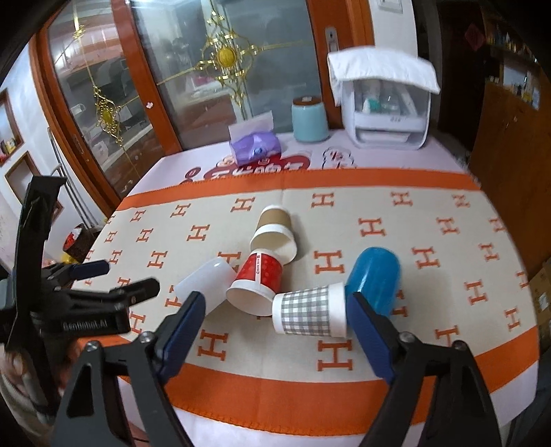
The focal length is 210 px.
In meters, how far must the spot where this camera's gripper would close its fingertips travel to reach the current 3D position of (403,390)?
0.094

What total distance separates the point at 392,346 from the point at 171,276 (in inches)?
15.14

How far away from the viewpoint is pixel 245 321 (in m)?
0.285

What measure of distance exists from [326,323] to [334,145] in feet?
1.715

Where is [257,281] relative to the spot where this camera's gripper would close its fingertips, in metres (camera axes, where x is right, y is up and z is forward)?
(-0.025, -0.019, 0.124)

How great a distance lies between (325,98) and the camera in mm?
580

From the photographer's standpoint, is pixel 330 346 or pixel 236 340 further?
pixel 236 340

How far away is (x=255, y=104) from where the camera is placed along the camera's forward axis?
0.651 meters

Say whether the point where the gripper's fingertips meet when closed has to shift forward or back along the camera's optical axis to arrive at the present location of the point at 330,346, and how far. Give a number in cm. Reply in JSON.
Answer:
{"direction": "forward", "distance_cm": 11.2}

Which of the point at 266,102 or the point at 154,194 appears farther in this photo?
the point at 266,102

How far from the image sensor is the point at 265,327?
0.276m

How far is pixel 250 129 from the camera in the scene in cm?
52.4

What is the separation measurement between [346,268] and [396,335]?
0.247 metres

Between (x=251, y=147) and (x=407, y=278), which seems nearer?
(x=407, y=278)

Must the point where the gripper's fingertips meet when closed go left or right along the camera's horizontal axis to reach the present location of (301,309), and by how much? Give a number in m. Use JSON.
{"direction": "right", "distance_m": 0.028}

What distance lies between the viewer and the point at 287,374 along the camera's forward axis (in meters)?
0.227

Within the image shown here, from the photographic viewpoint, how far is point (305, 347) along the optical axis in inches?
9.73

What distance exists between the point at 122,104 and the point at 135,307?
0.925m

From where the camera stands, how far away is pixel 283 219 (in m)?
0.328

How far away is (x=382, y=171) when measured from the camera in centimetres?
45.0

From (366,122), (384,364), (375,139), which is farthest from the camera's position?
(375,139)

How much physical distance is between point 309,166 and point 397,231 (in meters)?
0.280

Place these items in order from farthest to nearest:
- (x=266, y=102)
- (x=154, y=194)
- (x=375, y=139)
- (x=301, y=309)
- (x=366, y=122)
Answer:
1. (x=266, y=102)
2. (x=154, y=194)
3. (x=375, y=139)
4. (x=366, y=122)
5. (x=301, y=309)

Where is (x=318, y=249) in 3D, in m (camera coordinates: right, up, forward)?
(0.069, -0.022, 0.345)

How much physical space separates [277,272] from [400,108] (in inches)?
21.22

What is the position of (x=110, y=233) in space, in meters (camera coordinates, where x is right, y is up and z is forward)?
(-0.519, 0.009, 0.508)

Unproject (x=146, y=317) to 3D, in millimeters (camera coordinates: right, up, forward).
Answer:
(-236, -147, 310)
